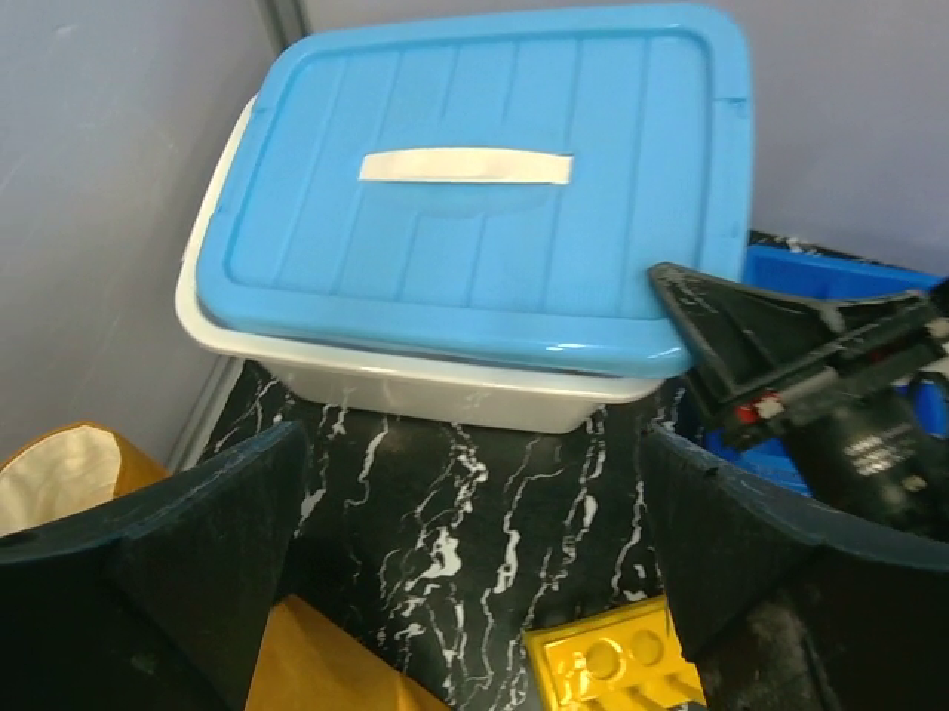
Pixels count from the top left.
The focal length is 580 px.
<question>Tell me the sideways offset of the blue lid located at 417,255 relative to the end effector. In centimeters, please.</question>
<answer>left by 3.5</answer>
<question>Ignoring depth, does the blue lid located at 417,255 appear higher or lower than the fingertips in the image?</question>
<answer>higher</answer>
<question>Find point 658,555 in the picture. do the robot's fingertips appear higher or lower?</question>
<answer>higher</answer>
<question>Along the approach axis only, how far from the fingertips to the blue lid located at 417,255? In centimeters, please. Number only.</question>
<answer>19.3</answer>
